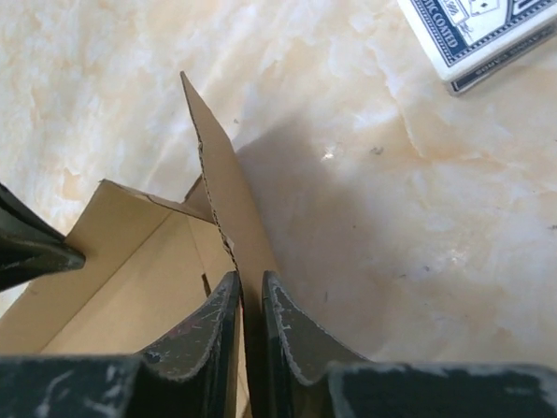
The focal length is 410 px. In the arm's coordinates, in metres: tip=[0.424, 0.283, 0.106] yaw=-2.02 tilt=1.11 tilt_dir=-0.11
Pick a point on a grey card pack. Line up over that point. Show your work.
Grey card pack: pixel (502, 28)
Where the gripper would land: (343, 283)
Offset right in the image ≈ 0.086 m
Offset up in the image ≈ 0.106 m
Image right, in the arm's axes = (cos(yaw), sin(yaw)) = (cos(-2.02), sin(-2.02)) = (-0.434, -0.901)
Image up, in the arm's axes = (-sin(yaw), cos(yaw)) = (0.901, -0.434)
Move = offset right × image right + offset up × image up = 0.086 × (-0.434, -0.901) + 0.106 × (0.901, -0.434) = (0.058, -0.123) m
Target = tip + move = (0.424, 0.283) + (0.058, -0.123) = (0.482, 0.160) m
Length of the move = √(0.058² + (-0.123)²) = 0.136 m
Lined up already (within 0.02 m)? 0.136 ≥ 0.02, so no
